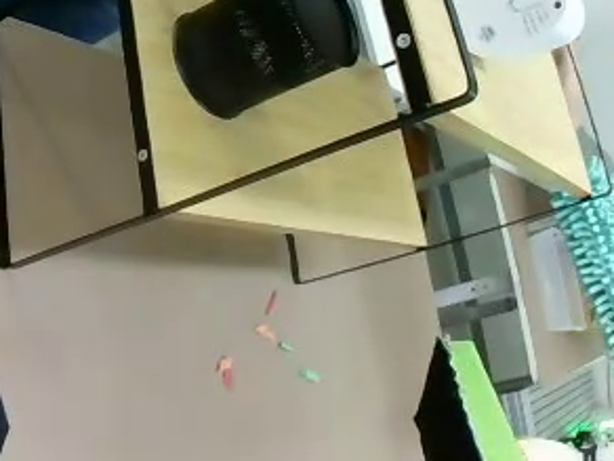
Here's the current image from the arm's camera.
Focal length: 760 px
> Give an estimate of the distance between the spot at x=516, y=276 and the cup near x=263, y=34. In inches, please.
63 inches
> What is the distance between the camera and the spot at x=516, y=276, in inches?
76 inches
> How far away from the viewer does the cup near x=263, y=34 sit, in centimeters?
47 centimeters
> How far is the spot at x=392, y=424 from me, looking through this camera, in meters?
0.98 meters
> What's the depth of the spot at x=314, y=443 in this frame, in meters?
0.81 meters
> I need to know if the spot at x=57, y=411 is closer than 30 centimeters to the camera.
no
